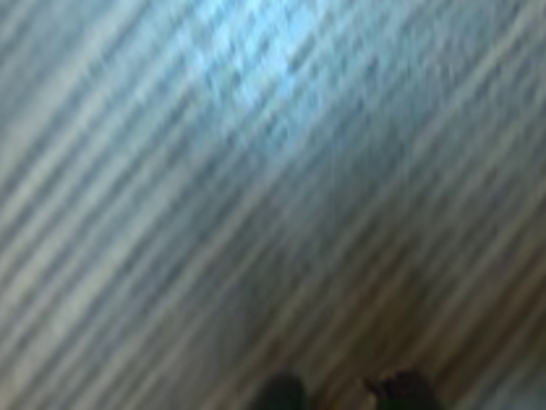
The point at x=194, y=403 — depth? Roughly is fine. Depth: 12 centimetres.
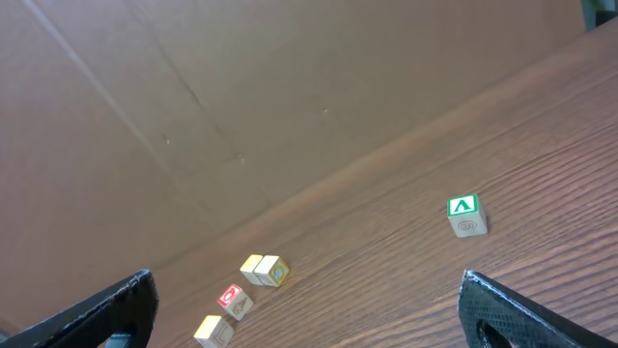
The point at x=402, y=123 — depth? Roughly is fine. Depth: 60 centimetres.
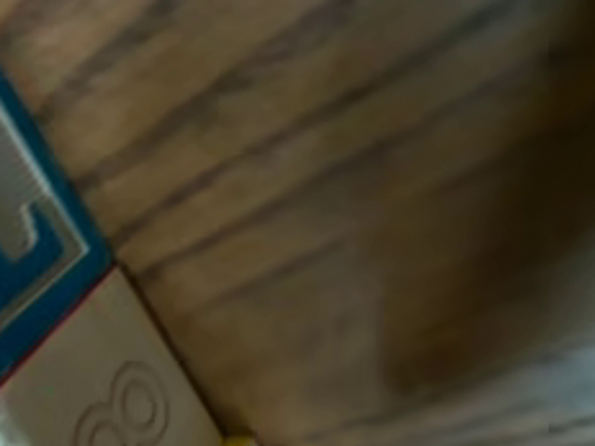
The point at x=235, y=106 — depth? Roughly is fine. Depth: 10 centimetres.
